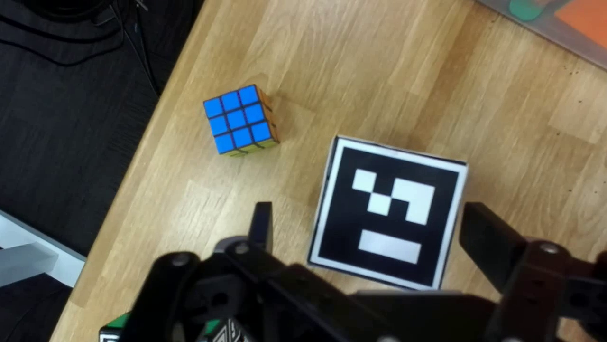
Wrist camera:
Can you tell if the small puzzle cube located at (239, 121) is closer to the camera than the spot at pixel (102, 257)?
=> yes
